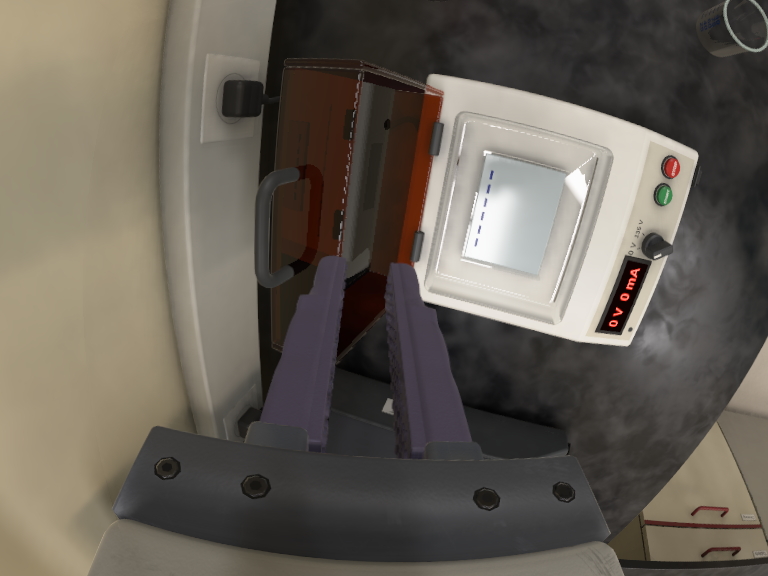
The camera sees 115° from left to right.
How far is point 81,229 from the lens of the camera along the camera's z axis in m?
0.236

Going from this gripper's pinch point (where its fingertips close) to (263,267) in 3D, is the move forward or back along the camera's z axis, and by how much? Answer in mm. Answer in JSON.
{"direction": "forward", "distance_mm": 30}

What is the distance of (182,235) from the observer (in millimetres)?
320

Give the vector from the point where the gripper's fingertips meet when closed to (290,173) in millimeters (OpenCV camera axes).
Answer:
(-42, -56, 25)

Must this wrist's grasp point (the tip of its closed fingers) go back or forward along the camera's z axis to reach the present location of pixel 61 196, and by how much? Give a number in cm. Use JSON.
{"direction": "forward", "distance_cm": 4.1}

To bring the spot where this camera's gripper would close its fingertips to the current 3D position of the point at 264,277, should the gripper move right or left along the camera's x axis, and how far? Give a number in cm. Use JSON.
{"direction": "left", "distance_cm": 5.7}

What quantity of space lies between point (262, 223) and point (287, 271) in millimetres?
43

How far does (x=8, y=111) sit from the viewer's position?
0.467 feet

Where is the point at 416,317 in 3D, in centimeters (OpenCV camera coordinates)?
(1.1, 1.0, 12.4)

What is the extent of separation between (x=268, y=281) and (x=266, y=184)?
5.4 cm

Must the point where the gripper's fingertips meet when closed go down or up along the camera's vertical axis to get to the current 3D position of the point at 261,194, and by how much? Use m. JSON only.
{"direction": "up", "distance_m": 0.042}

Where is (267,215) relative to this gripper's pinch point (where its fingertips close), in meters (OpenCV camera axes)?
(-0.051, -0.032, 0.018)

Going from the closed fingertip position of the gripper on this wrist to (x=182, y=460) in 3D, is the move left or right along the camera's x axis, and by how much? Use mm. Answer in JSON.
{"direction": "left", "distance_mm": 25}

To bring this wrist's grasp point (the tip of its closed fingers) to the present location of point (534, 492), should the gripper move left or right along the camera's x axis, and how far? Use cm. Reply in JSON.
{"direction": "right", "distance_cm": 3.4}

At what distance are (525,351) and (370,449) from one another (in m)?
0.217

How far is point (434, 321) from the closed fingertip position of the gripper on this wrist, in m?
0.052

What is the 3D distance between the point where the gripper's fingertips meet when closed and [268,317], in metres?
0.407

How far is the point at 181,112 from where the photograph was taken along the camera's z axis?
0.270 m

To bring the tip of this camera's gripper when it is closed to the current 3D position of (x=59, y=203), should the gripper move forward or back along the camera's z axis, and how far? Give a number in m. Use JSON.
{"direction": "forward", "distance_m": 0.041}

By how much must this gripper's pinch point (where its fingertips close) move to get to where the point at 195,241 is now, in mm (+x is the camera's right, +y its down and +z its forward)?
(-170, -39, 163)
